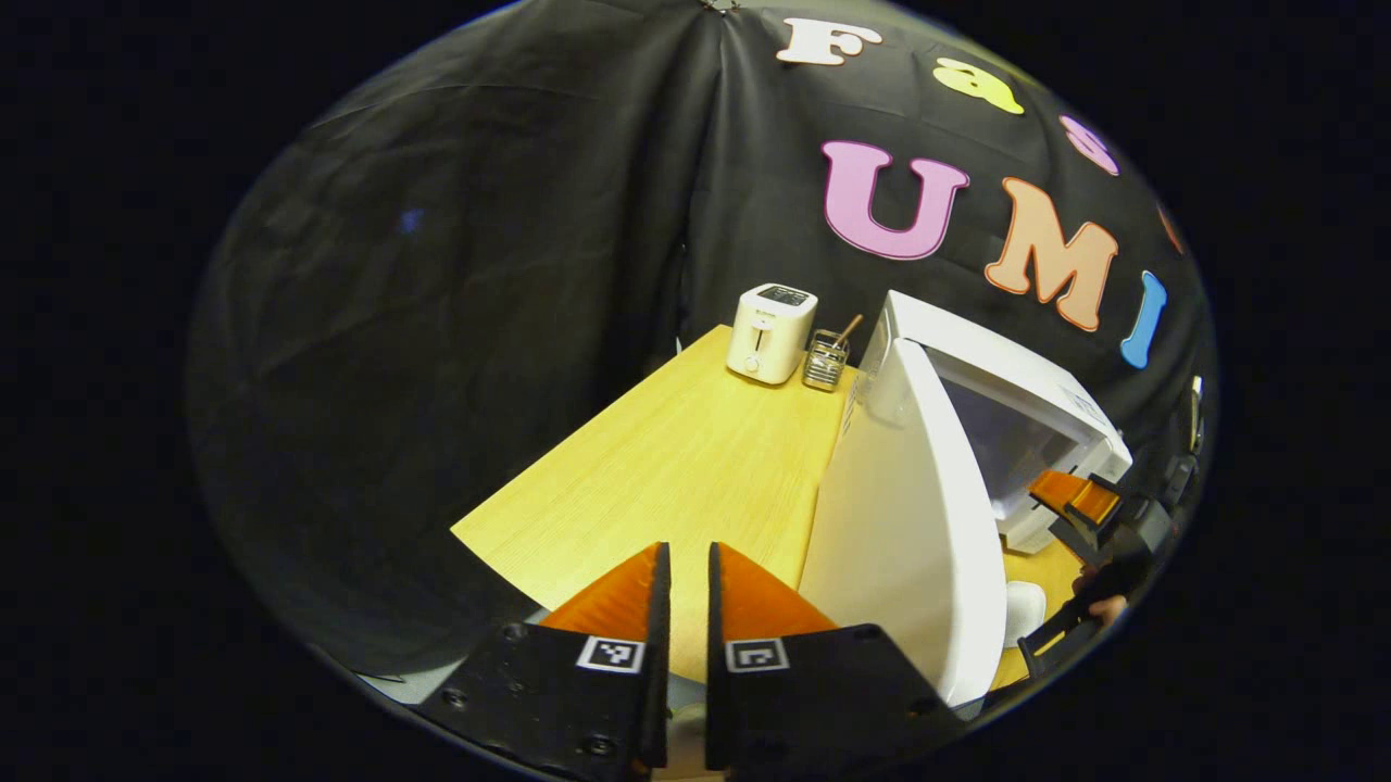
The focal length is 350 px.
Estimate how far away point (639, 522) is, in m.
0.328
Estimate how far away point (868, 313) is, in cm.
67.1
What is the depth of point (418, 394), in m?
0.361
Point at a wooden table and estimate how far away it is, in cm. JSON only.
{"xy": [662, 468], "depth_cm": 39.8}
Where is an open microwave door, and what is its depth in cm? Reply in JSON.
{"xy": [909, 543], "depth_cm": 13.0}
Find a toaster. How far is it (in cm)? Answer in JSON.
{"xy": [771, 333], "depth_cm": 55.4}
